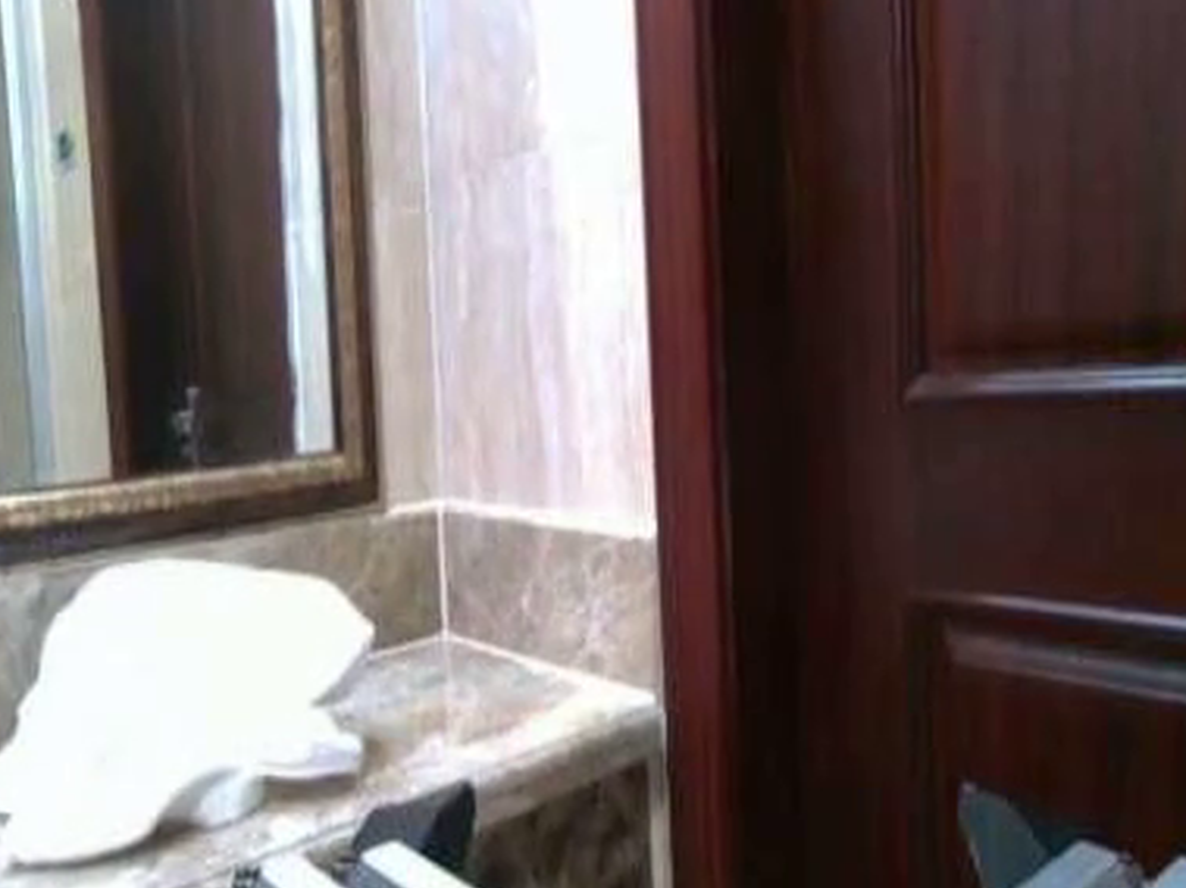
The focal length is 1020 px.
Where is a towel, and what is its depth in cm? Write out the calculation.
Position in the image: (173, 698)
Endpoints: (12, 739), (370, 639)
Size in the image = √((370 − 12)² + (739 − 639)²) = 372 px
Real size ≈ 27.6 cm
Distance from the camera = focal length × real size / size in the image = 1020 × 27.6 / 372 = 75.7 cm
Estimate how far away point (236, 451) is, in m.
1.737
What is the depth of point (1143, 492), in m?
0.736
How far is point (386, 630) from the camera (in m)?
1.141
